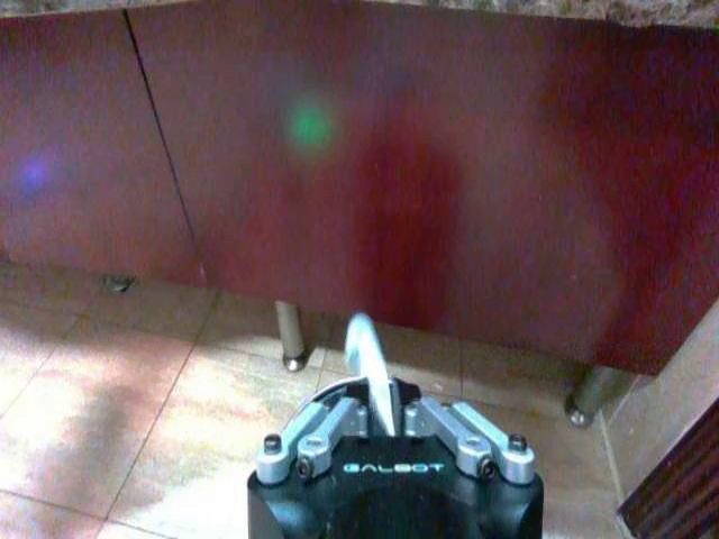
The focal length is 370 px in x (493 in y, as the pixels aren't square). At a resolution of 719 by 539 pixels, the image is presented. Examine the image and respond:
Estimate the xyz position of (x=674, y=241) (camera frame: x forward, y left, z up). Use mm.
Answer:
(446, -385, 32)

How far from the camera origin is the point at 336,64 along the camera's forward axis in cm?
41.3

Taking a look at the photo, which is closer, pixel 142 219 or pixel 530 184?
pixel 530 184

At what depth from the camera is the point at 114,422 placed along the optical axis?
0.708 meters

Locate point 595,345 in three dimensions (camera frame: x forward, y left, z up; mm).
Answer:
(556, -358, -79)

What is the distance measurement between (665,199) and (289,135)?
1.493 feet

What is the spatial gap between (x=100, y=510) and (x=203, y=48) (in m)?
0.596

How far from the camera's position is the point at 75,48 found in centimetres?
46.0

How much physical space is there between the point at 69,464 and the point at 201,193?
1.550 ft

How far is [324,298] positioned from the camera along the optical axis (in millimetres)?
610

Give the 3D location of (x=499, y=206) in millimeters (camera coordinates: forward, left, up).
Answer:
(467, -175, 68)

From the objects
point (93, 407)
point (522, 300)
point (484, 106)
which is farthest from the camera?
point (93, 407)

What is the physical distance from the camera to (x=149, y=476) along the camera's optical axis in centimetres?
65.1

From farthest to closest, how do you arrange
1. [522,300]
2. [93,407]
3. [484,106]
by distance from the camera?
[93,407] → [522,300] → [484,106]

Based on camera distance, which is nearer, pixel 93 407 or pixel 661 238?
pixel 661 238

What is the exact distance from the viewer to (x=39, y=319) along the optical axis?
847 millimetres

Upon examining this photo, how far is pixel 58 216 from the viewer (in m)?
0.624

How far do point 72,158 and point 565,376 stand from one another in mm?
957

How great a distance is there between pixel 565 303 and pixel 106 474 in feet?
2.629

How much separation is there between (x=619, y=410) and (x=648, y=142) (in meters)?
0.440

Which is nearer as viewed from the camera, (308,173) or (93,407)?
(308,173)

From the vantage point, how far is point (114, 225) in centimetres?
61.2

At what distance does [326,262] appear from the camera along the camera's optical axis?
1.859 feet
